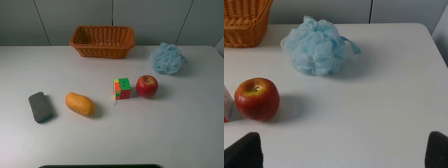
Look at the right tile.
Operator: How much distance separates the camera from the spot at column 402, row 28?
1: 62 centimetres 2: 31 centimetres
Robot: 1
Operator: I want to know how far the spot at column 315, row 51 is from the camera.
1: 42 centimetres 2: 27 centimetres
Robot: 1
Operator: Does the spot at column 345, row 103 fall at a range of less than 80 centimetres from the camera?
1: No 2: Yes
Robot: 2
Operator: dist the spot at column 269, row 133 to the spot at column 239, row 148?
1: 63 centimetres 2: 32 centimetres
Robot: 2
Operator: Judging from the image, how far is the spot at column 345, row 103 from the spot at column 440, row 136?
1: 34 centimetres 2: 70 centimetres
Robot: 1
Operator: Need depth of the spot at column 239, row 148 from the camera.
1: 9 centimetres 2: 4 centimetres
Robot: 1
